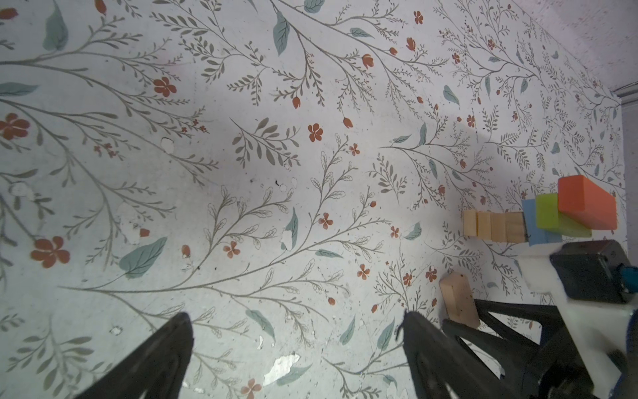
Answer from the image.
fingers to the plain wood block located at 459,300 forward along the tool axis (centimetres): 11.0
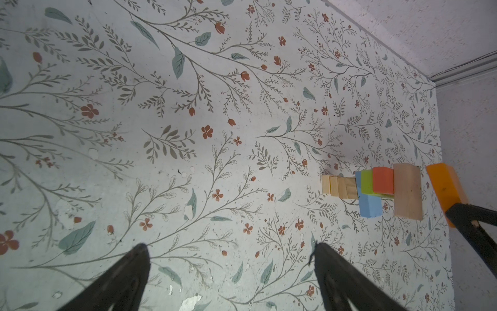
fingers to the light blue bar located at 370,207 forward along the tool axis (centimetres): 12.1
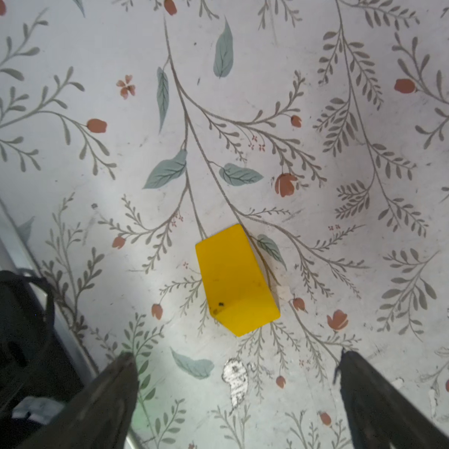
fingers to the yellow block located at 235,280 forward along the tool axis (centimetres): 3.8
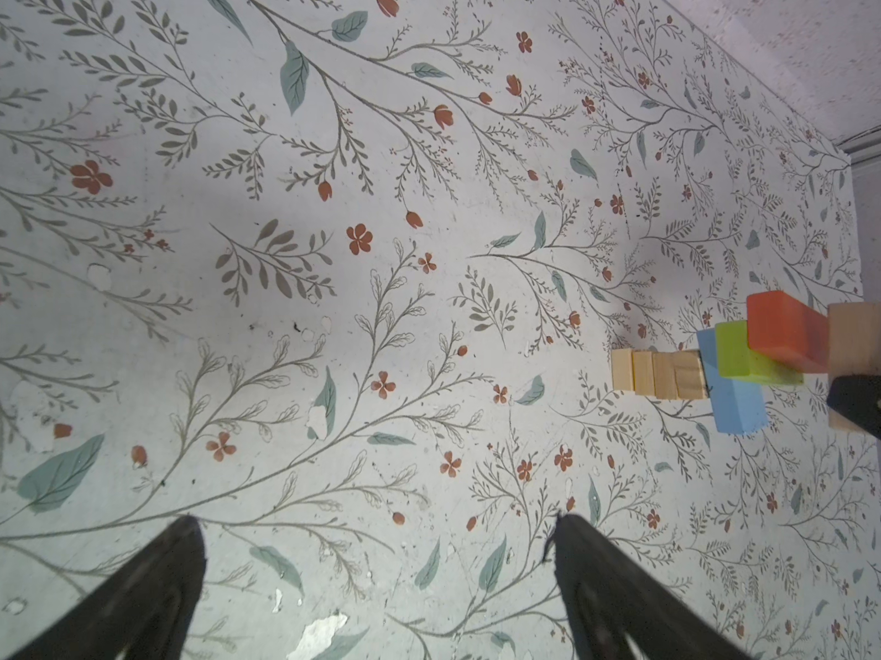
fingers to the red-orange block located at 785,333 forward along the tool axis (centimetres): 10.7
